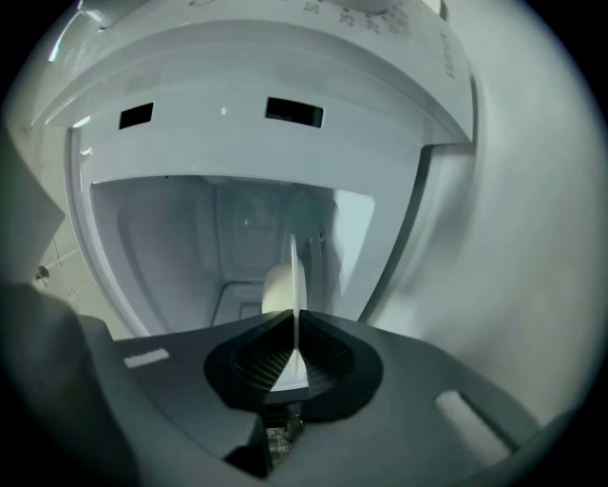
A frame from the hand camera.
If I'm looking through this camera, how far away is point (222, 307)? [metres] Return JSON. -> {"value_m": 0.304}
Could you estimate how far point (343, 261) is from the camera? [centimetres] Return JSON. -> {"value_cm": 10.5}
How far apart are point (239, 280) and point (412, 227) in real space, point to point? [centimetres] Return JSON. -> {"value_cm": 40.1}
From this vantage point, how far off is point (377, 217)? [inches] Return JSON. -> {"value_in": 3.1}
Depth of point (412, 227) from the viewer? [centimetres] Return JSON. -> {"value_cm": 9.7}
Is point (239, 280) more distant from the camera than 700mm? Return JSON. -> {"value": false}
